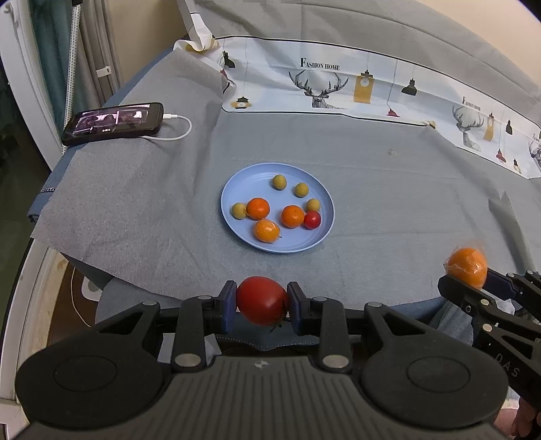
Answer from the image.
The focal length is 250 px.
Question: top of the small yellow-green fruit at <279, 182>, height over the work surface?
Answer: 0.026 m

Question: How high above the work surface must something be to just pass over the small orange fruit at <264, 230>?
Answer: 0.038 m

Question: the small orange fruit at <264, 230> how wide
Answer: 0.042 m

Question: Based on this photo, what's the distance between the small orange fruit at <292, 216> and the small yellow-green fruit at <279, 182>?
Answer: 0.088 m

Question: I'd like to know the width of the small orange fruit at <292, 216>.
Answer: 0.038 m

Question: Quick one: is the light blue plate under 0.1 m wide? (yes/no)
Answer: no

